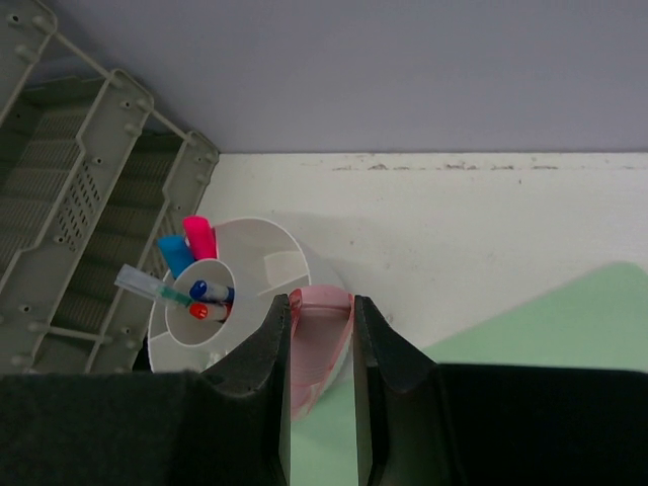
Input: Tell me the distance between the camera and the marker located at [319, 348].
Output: Maybe 15.4 cm.
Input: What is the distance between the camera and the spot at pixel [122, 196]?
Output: 56.0 cm, roughly.
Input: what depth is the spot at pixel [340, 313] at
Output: 14.6 cm, roughly.
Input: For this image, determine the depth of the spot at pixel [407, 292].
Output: 33.1 cm, roughly.
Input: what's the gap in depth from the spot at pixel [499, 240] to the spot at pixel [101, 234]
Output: The spot at pixel [101, 234] is farther by 23.6 cm.
